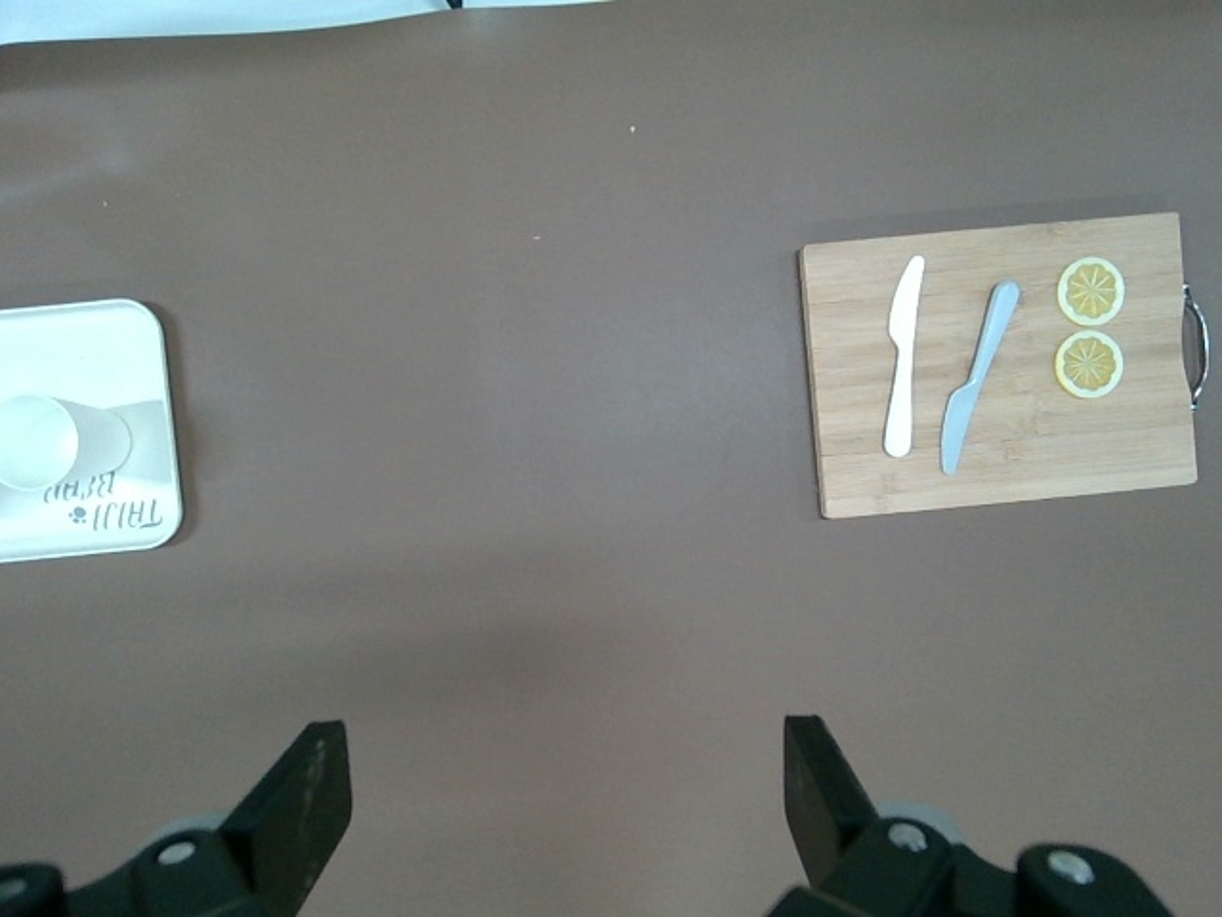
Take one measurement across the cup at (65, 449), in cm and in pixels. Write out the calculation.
Real span: about 6.2 cm
Edges: (65, 402), (65, 478)
Span in the image = 478 - 402 = 76 px
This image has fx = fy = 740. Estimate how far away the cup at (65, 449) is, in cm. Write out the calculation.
Distance from the camera = focal length * real span / span in the image = 740 * 6.2 / 76 = 60.4 cm
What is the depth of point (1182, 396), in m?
0.63
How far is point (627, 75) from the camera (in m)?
0.64
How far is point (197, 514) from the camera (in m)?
0.65
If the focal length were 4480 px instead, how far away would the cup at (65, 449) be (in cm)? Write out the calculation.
Distance from the camera = focal length * real span / span in the image = 4480 * 6.2 / 76 = 365.5 cm
